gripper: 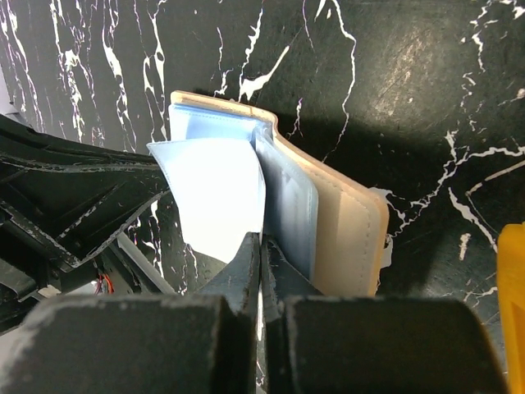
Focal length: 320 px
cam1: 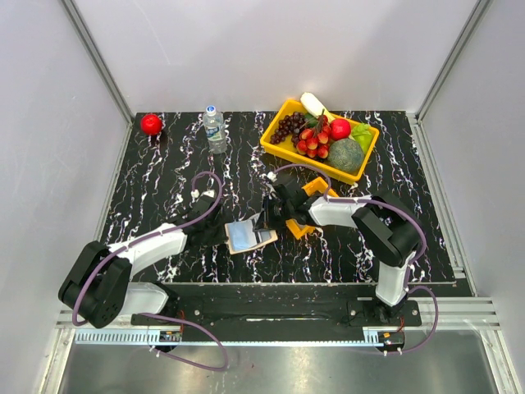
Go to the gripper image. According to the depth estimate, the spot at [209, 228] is 186 mm from the camera.
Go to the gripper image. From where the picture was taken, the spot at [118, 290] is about 388 mm away.
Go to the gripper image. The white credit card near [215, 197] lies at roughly 177 mm from the camera.
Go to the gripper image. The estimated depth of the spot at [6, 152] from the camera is 142 mm.
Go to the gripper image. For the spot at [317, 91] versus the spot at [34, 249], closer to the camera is the spot at [317, 91].
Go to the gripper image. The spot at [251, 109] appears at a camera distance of 158 mm.
